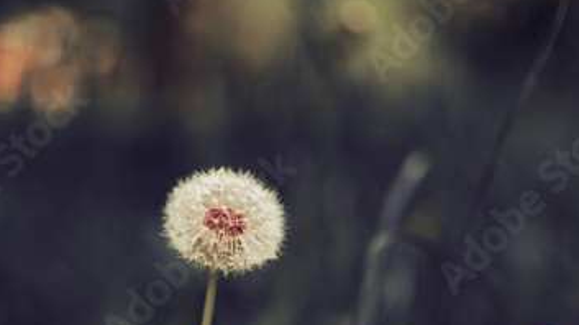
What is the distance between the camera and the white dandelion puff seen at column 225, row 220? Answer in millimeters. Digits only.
367
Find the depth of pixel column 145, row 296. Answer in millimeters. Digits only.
593
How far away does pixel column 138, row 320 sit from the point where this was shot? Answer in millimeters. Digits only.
575
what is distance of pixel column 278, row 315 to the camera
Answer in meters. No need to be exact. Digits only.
0.59
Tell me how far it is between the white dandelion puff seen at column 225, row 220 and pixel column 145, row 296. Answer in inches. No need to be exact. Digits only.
9
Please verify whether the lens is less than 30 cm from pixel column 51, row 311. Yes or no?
no
